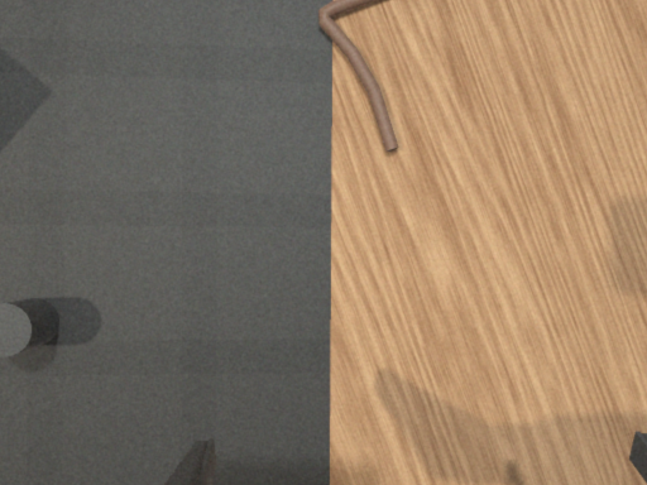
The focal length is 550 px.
Comparing the cap @ (17, 326) with point (542, 150), the object at greater depth is point (542, 150).
From the viewpoint of this photo, point (169, 258) is 20.7 cm away.
The picture puts point (432, 43) at a depth of 21.8 cm.
The picture puts point (238, 454) at a depth of 20.7 cm.
The camera is separated from point (480, 297) by 21.7 cm.
